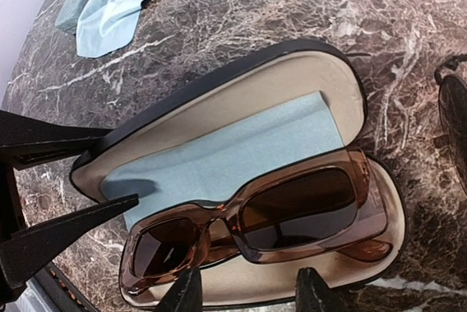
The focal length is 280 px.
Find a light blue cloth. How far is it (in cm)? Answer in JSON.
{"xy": [209, 166], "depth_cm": 13.6}
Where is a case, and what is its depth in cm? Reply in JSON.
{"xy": [287, 71], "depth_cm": 9.9}
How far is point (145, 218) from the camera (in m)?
0.153
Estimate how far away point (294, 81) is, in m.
0.105
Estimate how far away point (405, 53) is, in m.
0.133
